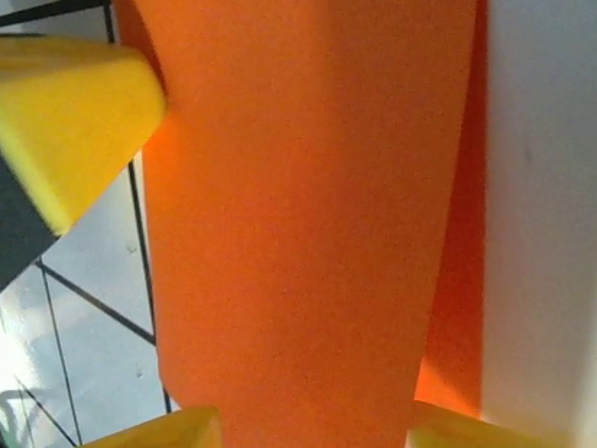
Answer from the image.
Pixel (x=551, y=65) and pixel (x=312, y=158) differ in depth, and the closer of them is pixel (x=551, y=65).
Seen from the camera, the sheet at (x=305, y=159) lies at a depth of 4.0 in.
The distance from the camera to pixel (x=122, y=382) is 8.2 in.
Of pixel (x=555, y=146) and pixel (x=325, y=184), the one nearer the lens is pixel (x=555, y=146).
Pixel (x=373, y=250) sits 3.8 in from the camera.
